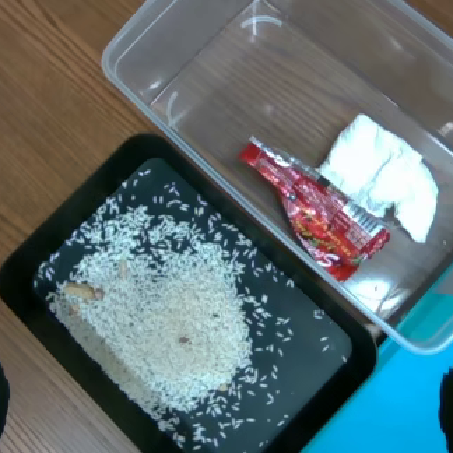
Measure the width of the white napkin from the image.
63 millimetres
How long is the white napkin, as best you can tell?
98 millimetres
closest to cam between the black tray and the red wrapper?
The red wrapper
